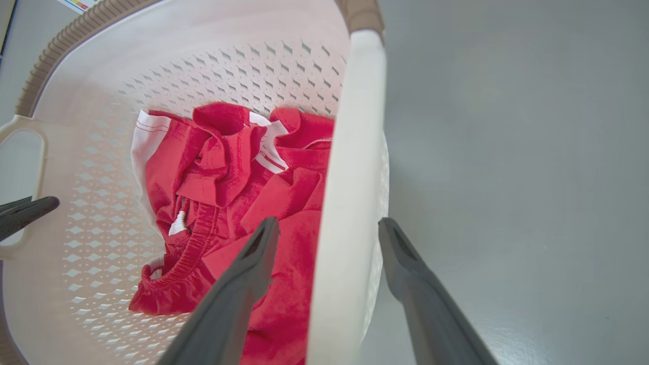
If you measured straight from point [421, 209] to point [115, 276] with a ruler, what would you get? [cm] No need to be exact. Roughly 28 cm
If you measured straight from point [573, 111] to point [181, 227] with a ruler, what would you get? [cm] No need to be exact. Roughly 29 cm
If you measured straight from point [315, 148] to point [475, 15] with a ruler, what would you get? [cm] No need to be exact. Roughly 15 cm
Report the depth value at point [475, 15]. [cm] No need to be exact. Roughly 17 cm
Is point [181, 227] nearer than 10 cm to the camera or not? No
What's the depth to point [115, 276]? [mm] Roughly 227 mm
